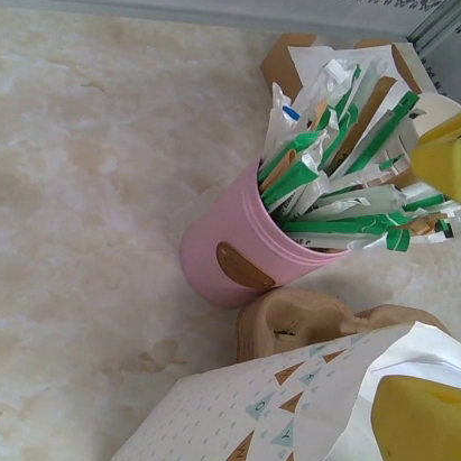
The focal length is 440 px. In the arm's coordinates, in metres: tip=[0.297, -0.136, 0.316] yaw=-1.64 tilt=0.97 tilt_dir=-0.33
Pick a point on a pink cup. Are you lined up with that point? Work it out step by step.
Pink cup: pixel (236, 258)
Going straight down, the gripper lands at: (36, 437)
Gap right in the picture ≈ 0.134 m
Gap up in the picture ≈ 0.135 m
Picture right, in the arm's axes = (cos(yaw), sin(yaw)) = (cos(-1.64), sin(-1.64)) = (-0.069, -0.998)
Picture up, in the arm's axes = (-sin(yaw), cos(yaw)) = (0.998, -0.069)
Move = gap right * picture right + gap up * picture up = 0.134 * (-0.069, -0.998) + 0.135 * (0.998, -0.069) = (0.125, -0.143) m
Goal = tip + move = (0.297, -0.136) + (0.125, -0.143) = (0.422, -0.279) m
Length of the move = sqrt(0.125^2 + (-0.143)^2) = 0.190 m
Lined up (within 0.02 m)? 0.190 >= 0.02, so no
